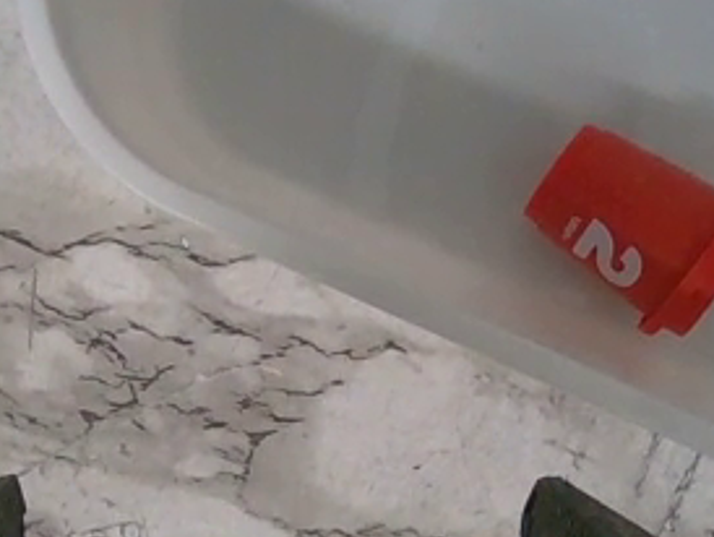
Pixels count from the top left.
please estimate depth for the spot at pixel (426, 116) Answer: 9.8 in
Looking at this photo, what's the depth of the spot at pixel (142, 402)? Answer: 9.7 in
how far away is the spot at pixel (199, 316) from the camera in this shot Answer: 9.8 in
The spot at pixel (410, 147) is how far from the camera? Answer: 9.8 in
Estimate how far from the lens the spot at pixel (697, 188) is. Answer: 8.8 in
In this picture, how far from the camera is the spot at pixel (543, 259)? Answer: 9.7 in
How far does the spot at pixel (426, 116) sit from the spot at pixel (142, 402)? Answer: 3.8 in
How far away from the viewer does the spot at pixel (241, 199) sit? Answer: 9.7 in
